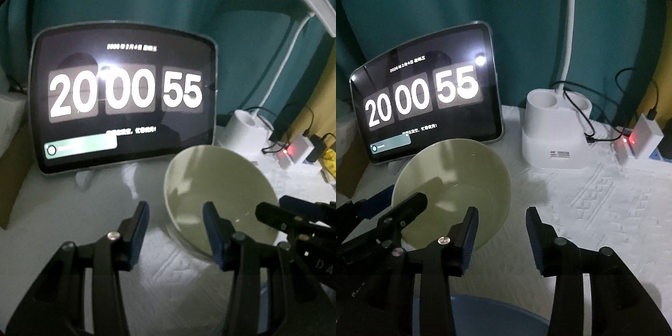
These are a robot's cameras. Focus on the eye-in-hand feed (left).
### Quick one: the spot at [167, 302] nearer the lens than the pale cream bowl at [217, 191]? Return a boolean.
true

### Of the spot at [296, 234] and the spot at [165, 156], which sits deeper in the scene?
the spot at [165, 156]

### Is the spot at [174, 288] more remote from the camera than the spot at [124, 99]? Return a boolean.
false

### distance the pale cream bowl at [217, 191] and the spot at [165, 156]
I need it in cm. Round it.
8 centimetres

